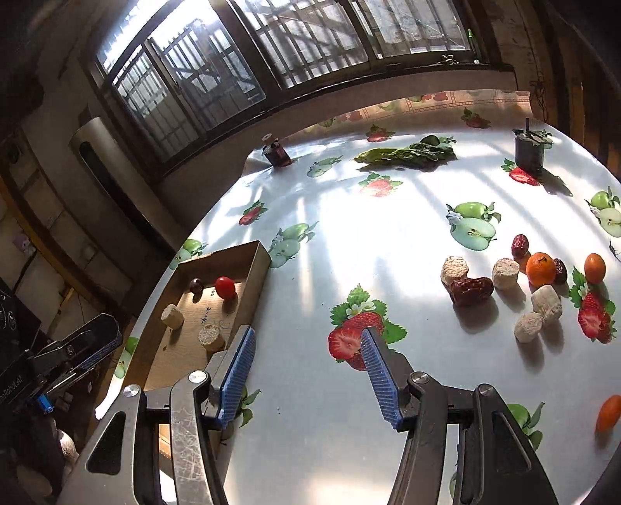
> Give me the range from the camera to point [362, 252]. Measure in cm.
About 28.2 cm
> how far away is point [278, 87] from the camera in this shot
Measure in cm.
About 110.7 cm
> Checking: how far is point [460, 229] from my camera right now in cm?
About 23.7 cm
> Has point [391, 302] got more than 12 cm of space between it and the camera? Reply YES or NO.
YES
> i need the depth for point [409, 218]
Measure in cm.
About 28.5 cm
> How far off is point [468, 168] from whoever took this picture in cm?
About 30.0 cm
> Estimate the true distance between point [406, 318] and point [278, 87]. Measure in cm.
About 145.8 cm
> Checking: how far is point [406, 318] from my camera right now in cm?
About 20.4 cm
